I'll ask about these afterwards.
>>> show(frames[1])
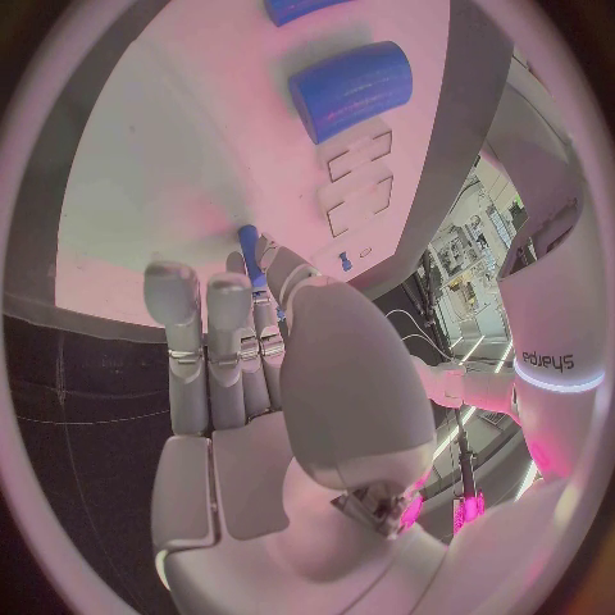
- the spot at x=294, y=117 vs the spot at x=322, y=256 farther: spot at x=322, y=256
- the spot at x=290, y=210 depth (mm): 145
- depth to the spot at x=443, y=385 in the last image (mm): 389
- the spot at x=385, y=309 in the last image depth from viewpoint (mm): 739
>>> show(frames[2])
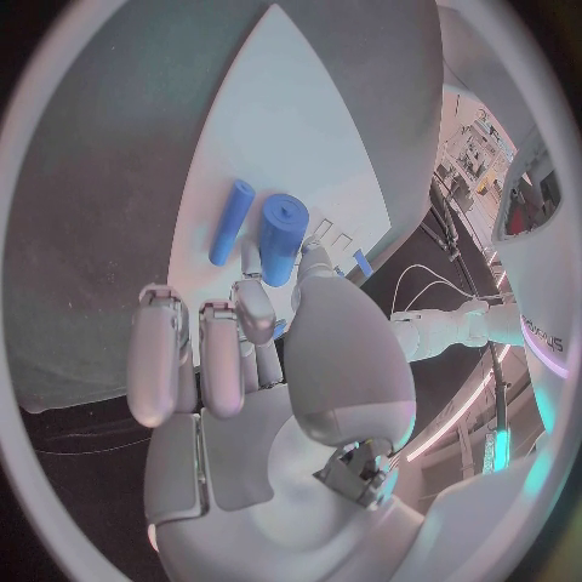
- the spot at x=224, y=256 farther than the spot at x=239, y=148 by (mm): 33
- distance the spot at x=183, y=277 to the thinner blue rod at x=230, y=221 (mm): 63
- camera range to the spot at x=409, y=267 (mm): 627
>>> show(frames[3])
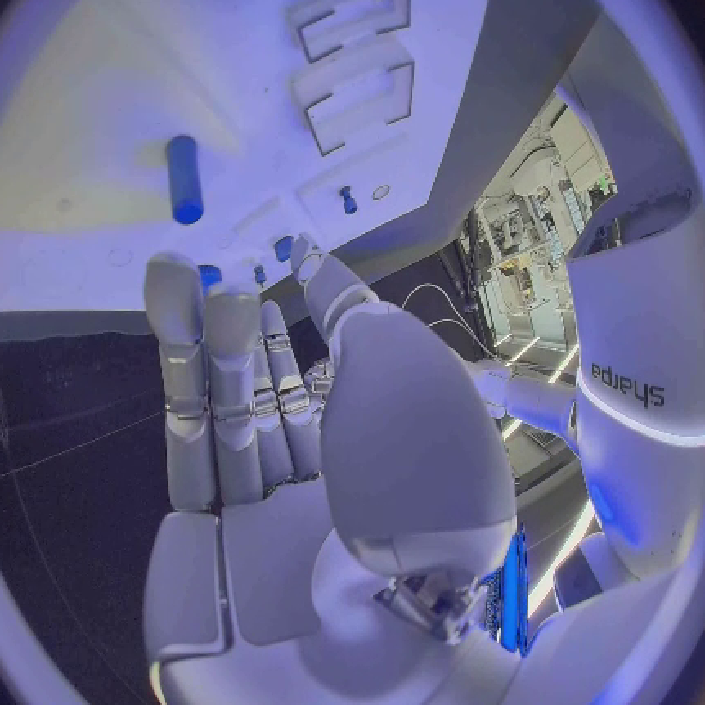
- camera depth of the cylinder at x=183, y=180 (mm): 72
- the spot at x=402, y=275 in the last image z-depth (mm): 743
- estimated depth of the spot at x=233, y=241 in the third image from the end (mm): 145
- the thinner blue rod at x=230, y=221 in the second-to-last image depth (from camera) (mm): 92
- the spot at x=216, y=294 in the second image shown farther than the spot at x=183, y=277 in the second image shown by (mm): 42
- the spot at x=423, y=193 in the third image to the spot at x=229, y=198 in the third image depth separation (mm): 136
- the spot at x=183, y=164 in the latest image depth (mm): 72
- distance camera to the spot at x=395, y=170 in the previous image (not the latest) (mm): 171
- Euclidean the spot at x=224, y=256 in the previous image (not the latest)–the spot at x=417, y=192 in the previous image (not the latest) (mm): 409
